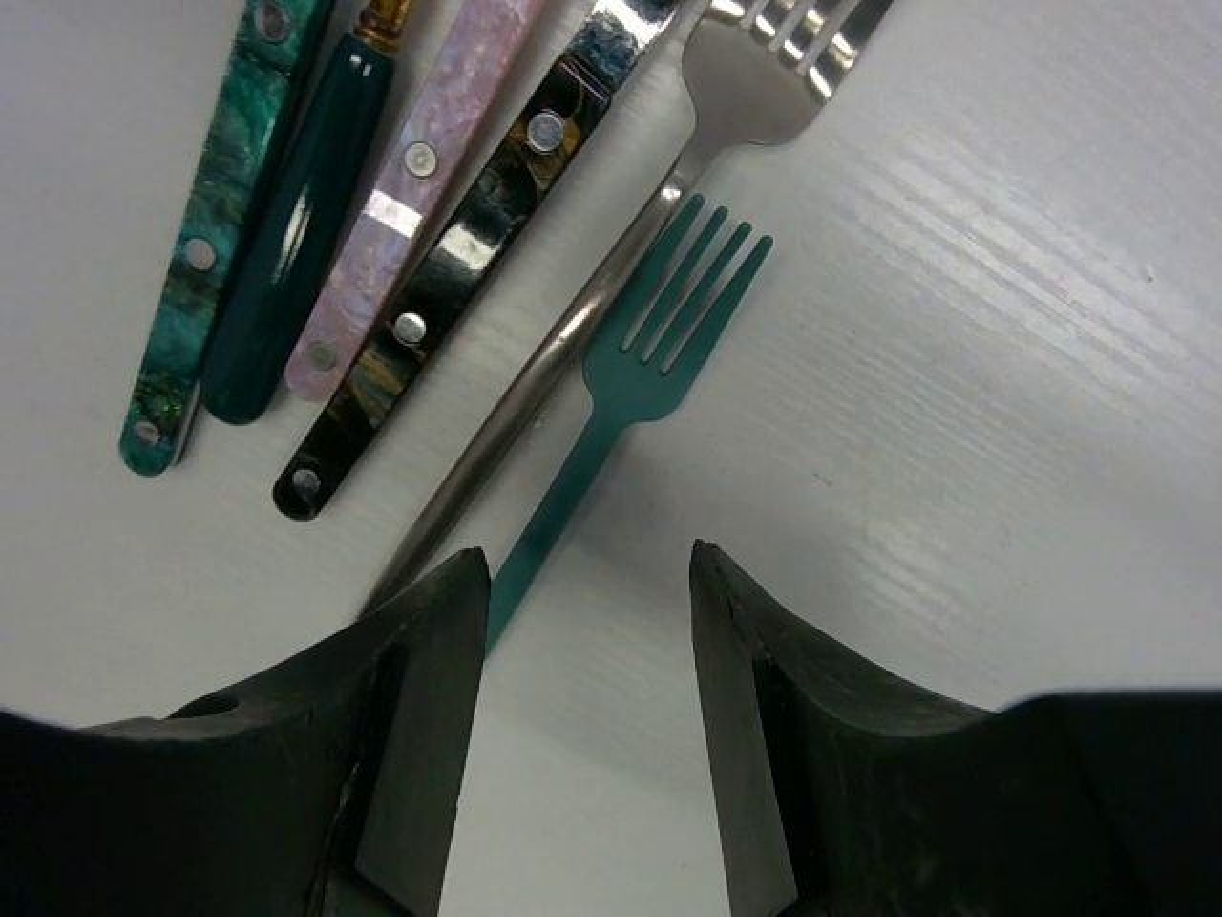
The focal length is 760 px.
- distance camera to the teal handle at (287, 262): 15 cm
